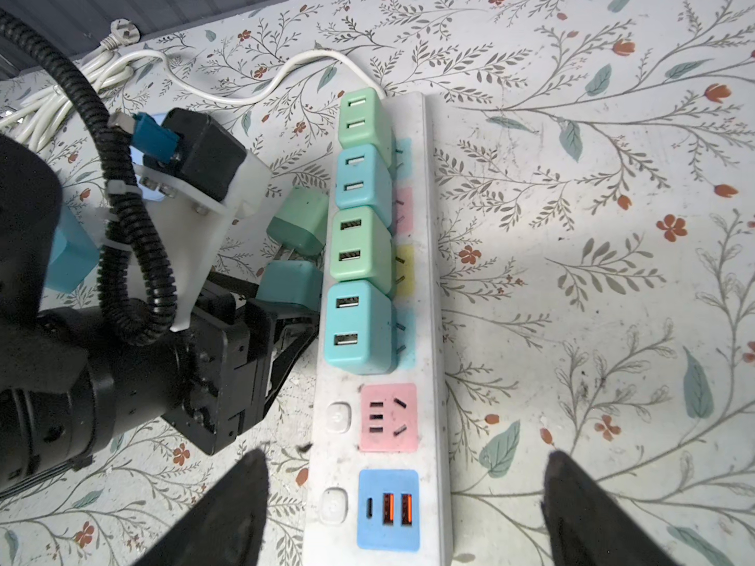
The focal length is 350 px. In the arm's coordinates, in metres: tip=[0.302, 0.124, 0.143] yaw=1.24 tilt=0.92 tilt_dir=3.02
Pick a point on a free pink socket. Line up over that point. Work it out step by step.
Free pink socket: pixel (388, 401)
Spot straight below the gripper: (460, 452)
Error right in the image ≈ -0.036 m
Error up in the image ≈ 0.026 m
Image right, in the arm's axes = (cos(yaw), sin(yaw)) = (cos(1.24), sin(1.24)) = (0.325, 0.946)
Image up, in the arm's axes = (-sin(yaw), cos(yaw)) = (-0.946, 0.325)
Move = error right · image right + error up · image up = -0.036 · (0.325, 0.946) + 0.026 · (-0.946, 0.325) = (-0.036, -0.026) m
Target = tip + move = (0.302, 0.124) + (-0.036, -0.026) = (0.266, 0.098) m
Distance to move = √((-0.036)² + (-0.026)²) = 0.044 m
Already lined up (within 0.02 m)? 0.044 ≥ 0.02, so no
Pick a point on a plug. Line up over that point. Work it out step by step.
Plug: pixel (357, 306)
Spot straight below the gripper: (460, 452)
Error right in the image ≈ -0.039 m
Error up in the image ≈ 0.065 m
Image right, in the arm's axes = (cos(yaw), sin(yaw)) = (cos(1.24), sin(1.24)) = (0.325, 0.946)
Image up, in the arm's axes = (-sin(yaw), cos(yaw)) = (-0.946, 0.325)
Move = error right · image right + error up · image up = -0.039 · (0.325, 0.946) + 0.065 · (-0.946, 0.325) = (-0.074, -0.016) m
Target = tip + move = (0.302, 0.124) + (-0.074, -0.016) = (0.228, 0.108) m
Distance to move = √((-0.074)² + (-0.016)²) = 0.076 m
Already lined up (within 0.02 m)? 0.076 ≥ 0.02, so no
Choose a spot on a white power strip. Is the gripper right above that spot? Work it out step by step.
White power strip: pixel (336, 558)
Spot straight below the gripper: (460, 452)
Error right in the image ≈ -0.065 m
Error up in the image ≈ -0.045 m
Image right, in the arm's axes = (cos(yaw), sin(yaw)) = (cos(1.24), sin(1.24)) = (0.325, 0.946)
Image up, in the arm's axes = (-sin(yaw), cos(yaw)) = (-0.946, 0.325)
Move = error right · image right + error up · image up = -0.065 · (0.325, 0.946) + (-0.045) · (-0.946, 0.325) = (0.021, -0.076) m
Target = tip + move = (0.302, 0.124) + (0.021, -0.076) = (0.323, 0.048) m
Distance to move = √(0.021² + (-0.076)²) = 0.079 m
Lined up (within 0.02 m)? 0.079 ≥ 0.02, so no
